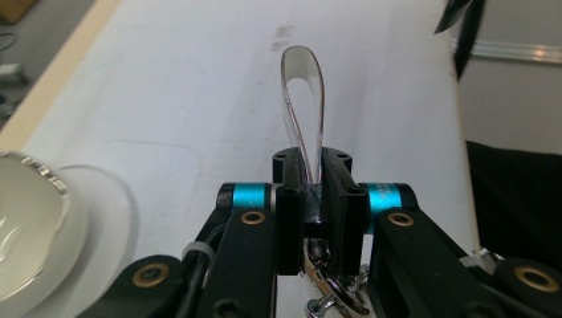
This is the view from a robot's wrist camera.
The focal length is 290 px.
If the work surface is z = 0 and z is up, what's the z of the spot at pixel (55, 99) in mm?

0 mm

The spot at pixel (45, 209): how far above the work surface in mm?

44 mm

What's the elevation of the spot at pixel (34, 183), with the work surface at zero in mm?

68 mm

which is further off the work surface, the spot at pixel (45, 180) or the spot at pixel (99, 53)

The spot at pixel (45, 180)

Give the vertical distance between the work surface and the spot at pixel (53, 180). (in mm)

75 mm

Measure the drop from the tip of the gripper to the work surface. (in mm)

163 mm

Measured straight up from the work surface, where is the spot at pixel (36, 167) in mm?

85 mm

